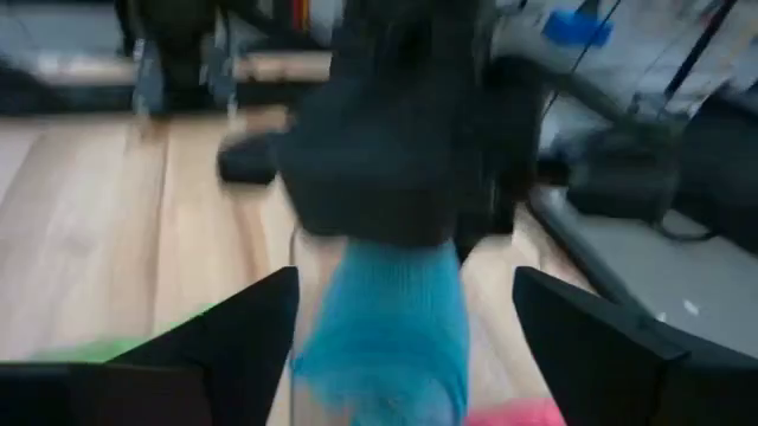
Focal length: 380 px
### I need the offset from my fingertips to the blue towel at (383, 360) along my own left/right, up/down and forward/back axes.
1 cm left, 2 cm down and 1 cm back to reach the blue towel.

